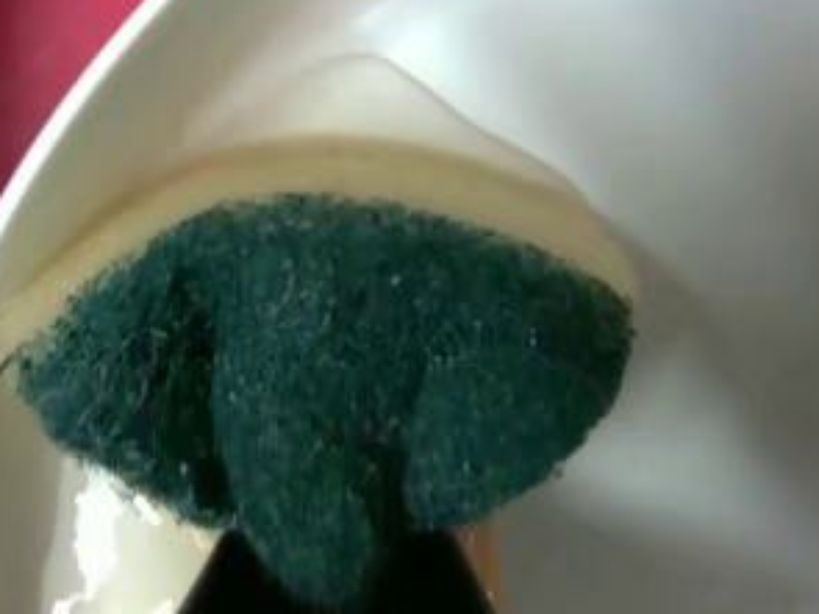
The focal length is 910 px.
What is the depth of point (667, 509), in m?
0.098
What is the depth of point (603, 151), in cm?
9.2
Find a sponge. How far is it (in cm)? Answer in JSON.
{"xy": [323, 340], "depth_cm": 7.6}
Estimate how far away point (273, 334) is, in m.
0.077
